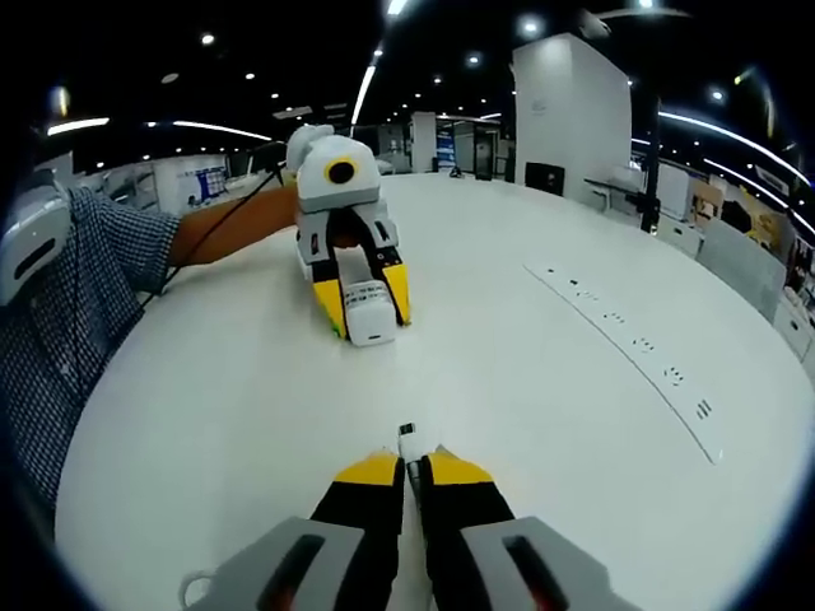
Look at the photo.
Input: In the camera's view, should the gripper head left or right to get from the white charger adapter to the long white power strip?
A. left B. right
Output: B
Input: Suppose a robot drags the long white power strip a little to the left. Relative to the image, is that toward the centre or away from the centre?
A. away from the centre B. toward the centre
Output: B
